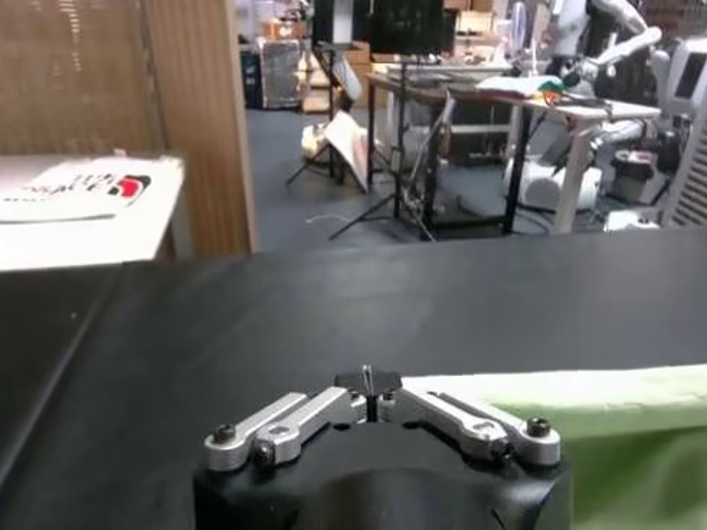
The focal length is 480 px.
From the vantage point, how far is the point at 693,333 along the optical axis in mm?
460

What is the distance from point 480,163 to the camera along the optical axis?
387.9 centimetres

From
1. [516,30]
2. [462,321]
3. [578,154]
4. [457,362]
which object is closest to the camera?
[457,362]

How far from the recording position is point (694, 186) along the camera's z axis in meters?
1.460

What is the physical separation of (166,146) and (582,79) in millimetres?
2161

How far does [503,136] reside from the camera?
3.868m

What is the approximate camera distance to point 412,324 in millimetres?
463

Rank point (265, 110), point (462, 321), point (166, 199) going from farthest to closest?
1. point (265, 110)
2. point (166, 199)
3. point (462, 321)

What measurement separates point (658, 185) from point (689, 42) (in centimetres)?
144.9

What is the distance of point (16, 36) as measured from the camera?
3.455 feet

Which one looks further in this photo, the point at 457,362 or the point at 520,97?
the point at 520,97

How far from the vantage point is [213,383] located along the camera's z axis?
15.00 inches

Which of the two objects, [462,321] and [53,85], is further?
[53,85]

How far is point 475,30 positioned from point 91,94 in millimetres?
6108

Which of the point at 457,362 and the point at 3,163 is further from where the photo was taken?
the point at 3,163

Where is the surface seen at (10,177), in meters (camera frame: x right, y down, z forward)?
(-0.632, -0.160, 0.857)

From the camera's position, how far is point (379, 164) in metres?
3.511

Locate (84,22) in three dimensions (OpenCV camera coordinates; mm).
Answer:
(-638, -574, 1104)

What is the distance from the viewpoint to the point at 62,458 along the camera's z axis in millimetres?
312

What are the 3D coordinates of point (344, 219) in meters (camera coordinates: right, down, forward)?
(-0.051, -0.266, 2.790)

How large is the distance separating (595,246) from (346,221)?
220.7 cm

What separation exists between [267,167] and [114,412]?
3570mm

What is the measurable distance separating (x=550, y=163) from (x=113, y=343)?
2.900 meters
